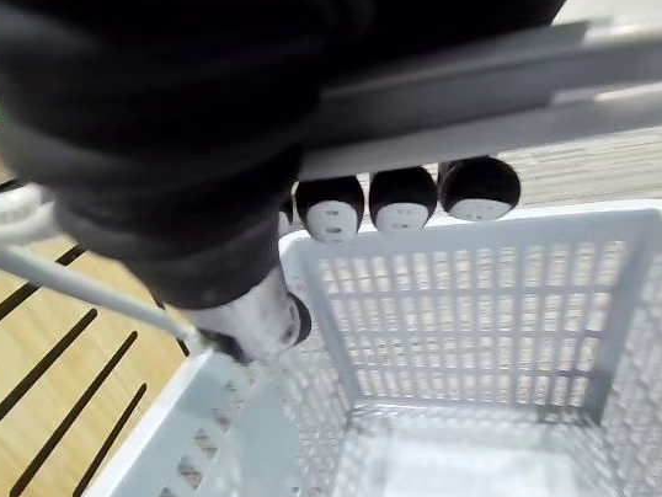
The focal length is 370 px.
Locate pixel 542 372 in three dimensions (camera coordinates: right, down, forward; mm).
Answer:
(172, 101, 304)

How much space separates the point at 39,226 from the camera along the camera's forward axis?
0.076 metres

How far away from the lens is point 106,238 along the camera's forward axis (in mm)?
60

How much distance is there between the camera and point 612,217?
8.82 inches

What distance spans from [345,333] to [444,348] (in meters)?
0.086

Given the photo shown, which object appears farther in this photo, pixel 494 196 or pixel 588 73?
pixel 494 196

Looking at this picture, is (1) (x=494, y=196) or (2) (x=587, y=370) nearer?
(1) (x=494, y=196)

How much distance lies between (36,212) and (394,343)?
0.960ft

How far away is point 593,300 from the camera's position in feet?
0.838

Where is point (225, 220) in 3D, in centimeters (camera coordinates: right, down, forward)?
(-1.7, -0.5, 6.1)

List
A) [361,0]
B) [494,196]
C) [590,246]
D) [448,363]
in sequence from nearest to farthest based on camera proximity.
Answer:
[361,0] < [494,196] < [590,246] < [448,363]

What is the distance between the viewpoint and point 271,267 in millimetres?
80

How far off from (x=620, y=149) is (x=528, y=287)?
1541mm

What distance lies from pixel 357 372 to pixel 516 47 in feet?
1.086

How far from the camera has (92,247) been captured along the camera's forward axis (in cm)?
6.3

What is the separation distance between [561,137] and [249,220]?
0.062 metres

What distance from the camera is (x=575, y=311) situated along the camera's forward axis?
0.265 metres

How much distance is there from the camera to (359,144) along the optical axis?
0.076 metres

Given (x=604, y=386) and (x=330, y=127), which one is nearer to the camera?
(x=330, y=127)

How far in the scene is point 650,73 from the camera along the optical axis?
0.063 m

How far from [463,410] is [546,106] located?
339 millimetres

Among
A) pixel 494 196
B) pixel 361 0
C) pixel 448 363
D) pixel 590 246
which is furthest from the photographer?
pixel 448 363

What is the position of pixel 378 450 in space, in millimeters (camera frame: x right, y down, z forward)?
(43, 183, 337)
